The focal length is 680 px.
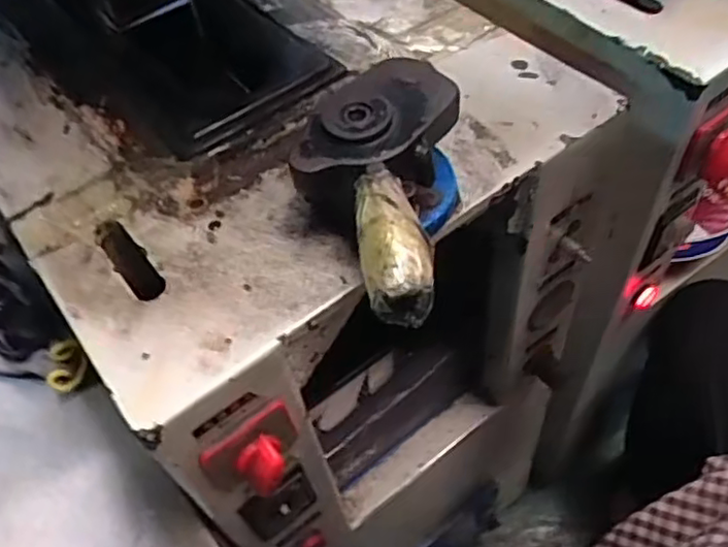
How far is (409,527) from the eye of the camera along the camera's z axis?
916 millimetres

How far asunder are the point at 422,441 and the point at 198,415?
0.411m

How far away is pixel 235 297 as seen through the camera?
0.418 meters

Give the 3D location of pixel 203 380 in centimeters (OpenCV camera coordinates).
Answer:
(-9.1, 6.1, 38.4)

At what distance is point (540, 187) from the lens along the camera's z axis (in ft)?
1.601

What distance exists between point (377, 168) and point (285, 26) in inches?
10.75

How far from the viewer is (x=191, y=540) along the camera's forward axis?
0.485 meters

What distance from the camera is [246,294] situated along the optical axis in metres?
0.419

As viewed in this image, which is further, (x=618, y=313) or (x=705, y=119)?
(x=618, y=313)

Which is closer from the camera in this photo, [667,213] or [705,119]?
[705,119]

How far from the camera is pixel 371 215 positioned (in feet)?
1.150

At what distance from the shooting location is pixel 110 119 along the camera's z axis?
1.749 feet

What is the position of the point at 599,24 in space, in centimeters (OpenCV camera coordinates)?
(19.2, -20.3, 55.2)

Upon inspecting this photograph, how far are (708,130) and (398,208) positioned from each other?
13.59 inches

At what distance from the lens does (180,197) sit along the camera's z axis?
47.4 centimetres

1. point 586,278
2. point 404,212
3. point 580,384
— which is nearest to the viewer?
point 404,212

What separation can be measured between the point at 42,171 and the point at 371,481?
45.0 centimetres

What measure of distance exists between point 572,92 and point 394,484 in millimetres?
438

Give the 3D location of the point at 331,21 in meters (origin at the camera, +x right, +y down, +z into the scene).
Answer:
(-0.028, -0.219, 0.588)

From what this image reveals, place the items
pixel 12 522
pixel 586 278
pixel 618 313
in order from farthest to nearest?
pixel 618 313 > pixel 586 278 > pixel 12 522

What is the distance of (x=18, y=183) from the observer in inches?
19.63

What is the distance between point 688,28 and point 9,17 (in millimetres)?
605

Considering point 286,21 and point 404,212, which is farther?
point 286,21
